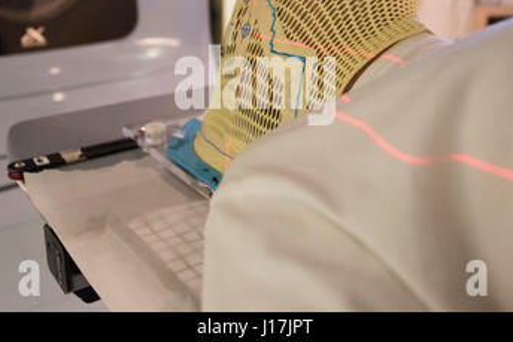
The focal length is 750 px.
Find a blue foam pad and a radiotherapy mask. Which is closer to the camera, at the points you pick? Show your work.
Blue foam pad: pixel (190, 156), depth ≈ 81.9 cm
Radiotherapy mask: pixel (304, 36), depth ≈ 70.6 cm
Compare the depths: 70.6 < 81.9
Answer: radiotherapy mask
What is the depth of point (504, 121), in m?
0.49
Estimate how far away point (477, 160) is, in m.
0.49
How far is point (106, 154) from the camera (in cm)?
85.8
